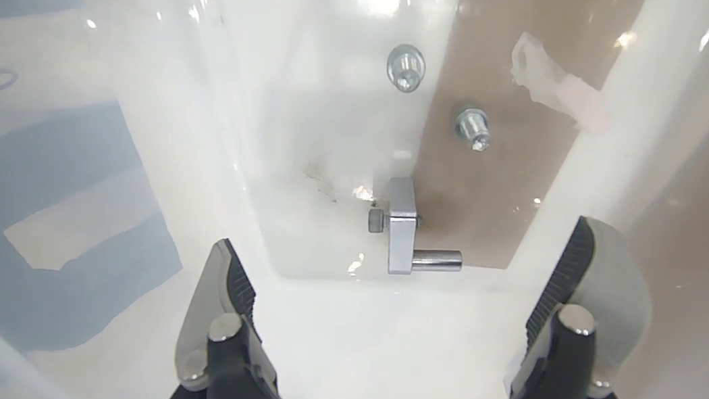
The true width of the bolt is 0.5 inches.
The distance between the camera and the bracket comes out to 5.3 inches.
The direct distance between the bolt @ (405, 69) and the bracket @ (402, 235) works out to 2.5 inches.
